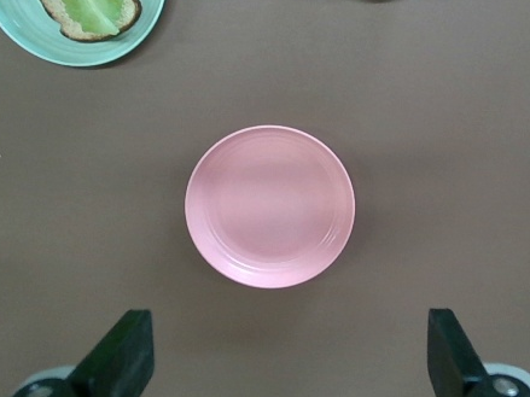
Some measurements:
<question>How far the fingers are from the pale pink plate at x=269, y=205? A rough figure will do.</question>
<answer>Around 412 millimeters</answer>
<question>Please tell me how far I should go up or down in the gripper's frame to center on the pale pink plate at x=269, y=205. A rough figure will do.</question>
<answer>Down 50 millimeters</answer>
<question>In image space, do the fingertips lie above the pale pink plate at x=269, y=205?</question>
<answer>No</answer>
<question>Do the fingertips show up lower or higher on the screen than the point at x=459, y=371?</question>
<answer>Higher</answer>
